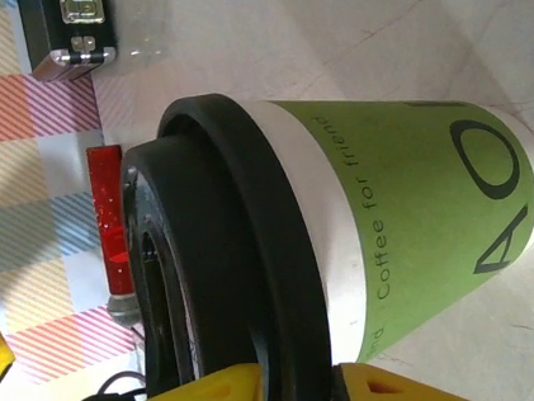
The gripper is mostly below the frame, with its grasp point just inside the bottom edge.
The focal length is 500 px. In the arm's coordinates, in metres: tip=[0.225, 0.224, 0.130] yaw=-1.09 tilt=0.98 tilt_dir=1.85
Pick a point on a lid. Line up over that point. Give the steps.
Lid: pixel (208, 302)
Where the gripper would land: (298, 390)
Error right in the picture ≈ -0.013 m
Error up in the picture ≈ 0.016 m
Picture right, in the arm's axes = (cos(yaw), sin(yaw)) = (cos(-1.09), sin(-1.09)) = (0.462, -0.887)
Picture up, in the arm's axes = (-sin(yaw), cos(yaw)) = (0.887, 0.462)
Move = error right · picture right + error up · picture up = -0.013 · (0.462, -0.887) + 0.016 · (0.887, 0.462) = (0.008, 0.019) m
New position = tip + move = (0.225, 0.224) + (0.008, 0.019) = (0.233, 0.243) m
Length of the move = √(0.008² + 0.019²) = 0.021 m
Lined up before moving (within 0.02 m)? 0.021 ≥ 0.02, so no
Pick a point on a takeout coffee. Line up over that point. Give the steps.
Takeout coffee: pixel (424, 226)
Where the gripper would land: (298, 390)
Error right in the picture ≈ -0.011 m (measured in the arm's xy plane; from this camera angle, the point appears right of the landing spot)
Error up in the picture ≈ 0.020 m
Picture right, in the arm's axes = (cos(yaw), sin(yaw)) = (cos(-1.09), sin(-1.09)) = (0.462, -0.887)
Picture up, in the arm's axes = (-sin(yaw), cos(yaw)) = (0.887, 0.462)
Move = error right · picture right + error up · picture up = -0.011 · (0.462, -0.887) + 0.020 · (0.887, 0.462) = (0.013, 0.019) m
New position = tip + move = (0.225, 0.224) + (0.013, 0.019) = (0.238, 0.243) m
Length of the move = √(0.013² + 0.019²) = 0.023 m
Lined up before moving (within 0.02 m)? 0.023 ≥ 0.02, so no
